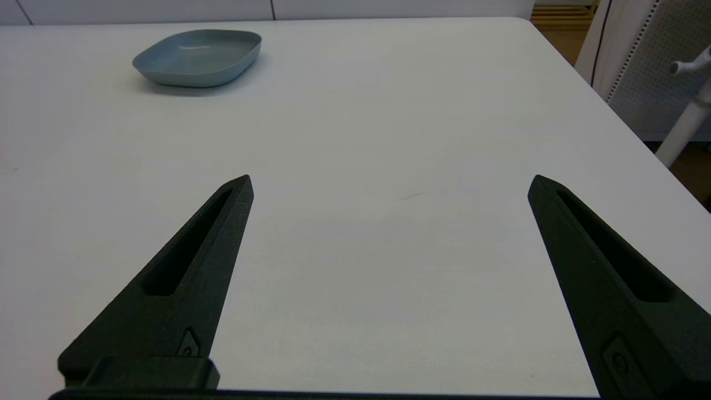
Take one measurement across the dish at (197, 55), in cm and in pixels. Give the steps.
True span ~ 14.5 cm
Edges: (132, 60), (257, 57)
Span in pixels = sqrt((257 - 132)**2 + (60 - 57)**2) = 125 px
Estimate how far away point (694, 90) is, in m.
1.115
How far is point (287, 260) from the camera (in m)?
0.279
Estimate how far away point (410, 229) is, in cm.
29.7
